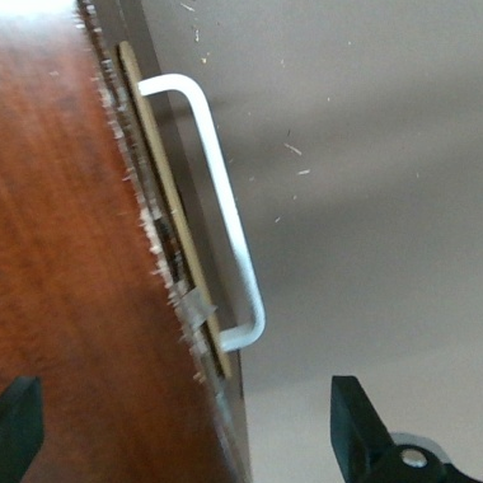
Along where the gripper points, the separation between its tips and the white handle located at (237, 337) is 5.2in.
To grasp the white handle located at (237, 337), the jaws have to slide right.
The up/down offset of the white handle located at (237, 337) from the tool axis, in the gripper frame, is 1.1in down.
